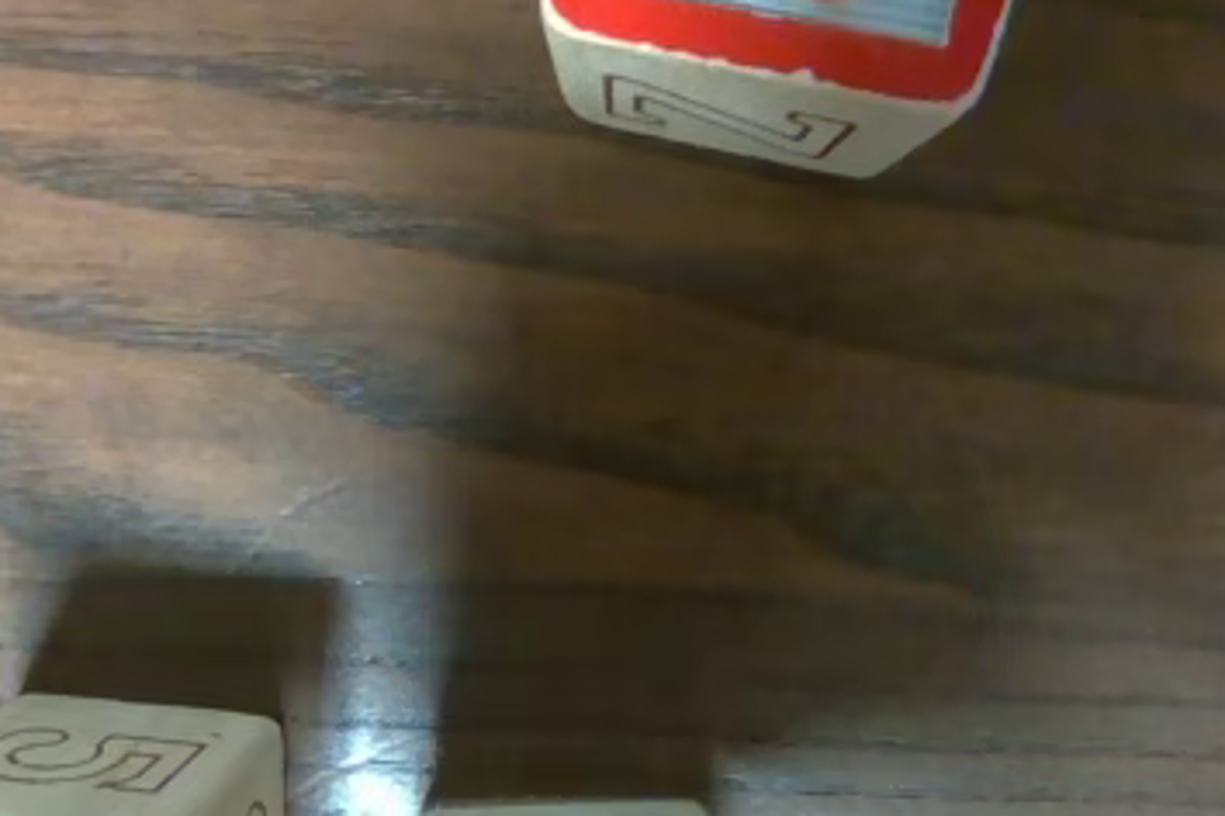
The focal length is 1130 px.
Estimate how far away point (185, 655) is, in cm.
11.7
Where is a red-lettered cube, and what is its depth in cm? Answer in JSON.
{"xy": [783, 43], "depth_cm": 7.3}
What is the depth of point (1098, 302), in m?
0.10
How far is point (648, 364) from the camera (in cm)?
10.7
